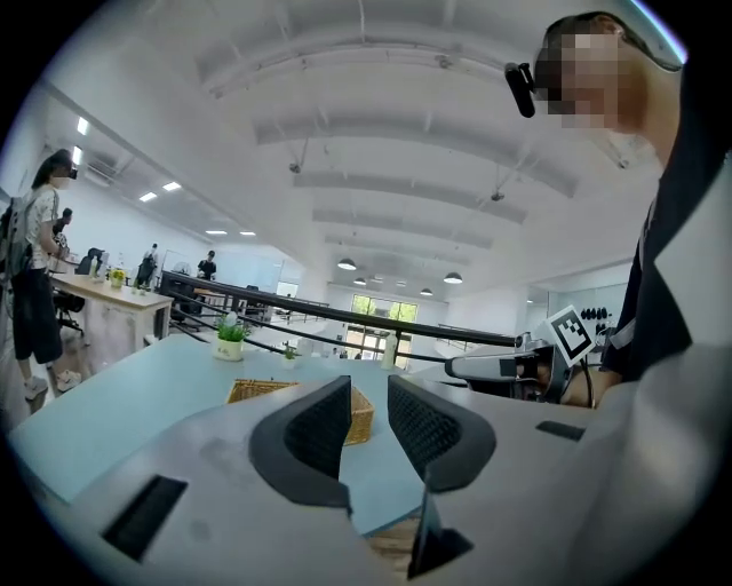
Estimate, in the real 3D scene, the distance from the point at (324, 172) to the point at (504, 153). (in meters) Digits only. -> 3.271
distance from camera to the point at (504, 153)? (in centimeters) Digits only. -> 174.9
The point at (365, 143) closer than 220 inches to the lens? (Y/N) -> Y
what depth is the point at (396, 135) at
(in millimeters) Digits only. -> 1952
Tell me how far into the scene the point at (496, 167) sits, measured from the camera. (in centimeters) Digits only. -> 207.0
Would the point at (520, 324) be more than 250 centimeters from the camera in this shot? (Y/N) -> Y
